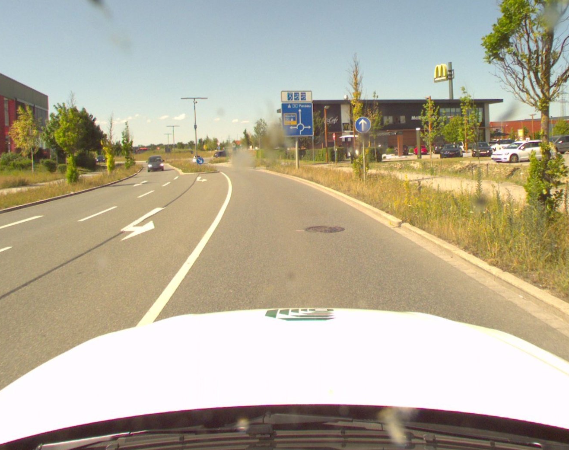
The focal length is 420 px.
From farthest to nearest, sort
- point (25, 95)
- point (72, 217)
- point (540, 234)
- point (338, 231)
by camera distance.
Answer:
point (25, 95) → point (72, 217) → point (338, 231) → point (540, 234)

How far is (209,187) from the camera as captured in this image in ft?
64.2

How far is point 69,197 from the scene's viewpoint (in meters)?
18.6

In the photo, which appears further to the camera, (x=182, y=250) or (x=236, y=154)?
(x=236, y=154)

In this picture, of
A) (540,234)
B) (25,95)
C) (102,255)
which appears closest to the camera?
(540,234)

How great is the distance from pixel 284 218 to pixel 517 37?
5.84m

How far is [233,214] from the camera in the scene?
1073 cm

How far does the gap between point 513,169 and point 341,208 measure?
19.2 metres

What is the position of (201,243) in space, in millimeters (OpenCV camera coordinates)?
(-1401, 277, 7345)

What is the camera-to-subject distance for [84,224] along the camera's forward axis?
10.2 m

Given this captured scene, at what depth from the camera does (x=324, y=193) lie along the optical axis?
15.4m

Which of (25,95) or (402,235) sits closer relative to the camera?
(402,235)

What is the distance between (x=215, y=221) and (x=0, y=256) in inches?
157

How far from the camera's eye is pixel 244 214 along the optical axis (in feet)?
34.9

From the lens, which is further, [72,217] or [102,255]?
[72,217]

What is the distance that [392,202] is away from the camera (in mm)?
10729

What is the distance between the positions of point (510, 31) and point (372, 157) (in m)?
31.5

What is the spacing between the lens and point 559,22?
562 centimetres

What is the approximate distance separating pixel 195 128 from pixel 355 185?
2943 centimetres

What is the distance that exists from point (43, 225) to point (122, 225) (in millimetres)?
2405

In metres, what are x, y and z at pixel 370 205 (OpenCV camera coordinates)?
(2.20, -0.52, 10.78)

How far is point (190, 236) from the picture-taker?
798cm

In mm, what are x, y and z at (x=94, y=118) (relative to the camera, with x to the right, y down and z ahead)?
(-31105, -17244, 67320)
